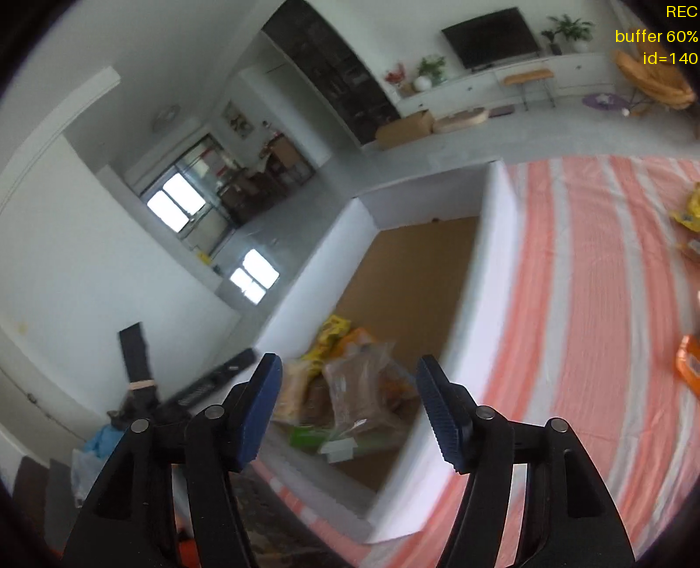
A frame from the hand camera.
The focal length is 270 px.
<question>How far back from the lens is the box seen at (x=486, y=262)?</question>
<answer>0.238 m</answer>
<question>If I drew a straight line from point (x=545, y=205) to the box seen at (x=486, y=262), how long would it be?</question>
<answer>0.243 m</answer>
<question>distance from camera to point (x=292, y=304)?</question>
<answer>0.441 m</answer>
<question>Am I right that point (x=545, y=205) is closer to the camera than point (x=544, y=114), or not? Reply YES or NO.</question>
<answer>YES</answer>
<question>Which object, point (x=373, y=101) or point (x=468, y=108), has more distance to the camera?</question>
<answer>Point (x=373, y=101)</answer>
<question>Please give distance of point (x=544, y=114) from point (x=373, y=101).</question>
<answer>1.947 m</answer>
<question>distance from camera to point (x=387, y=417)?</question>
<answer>0.279 m</answer>
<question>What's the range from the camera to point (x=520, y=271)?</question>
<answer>0.309 m</answer>
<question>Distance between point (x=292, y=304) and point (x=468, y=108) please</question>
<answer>2.787 m</answer>
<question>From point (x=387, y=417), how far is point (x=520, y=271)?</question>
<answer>0.255 m</answer>
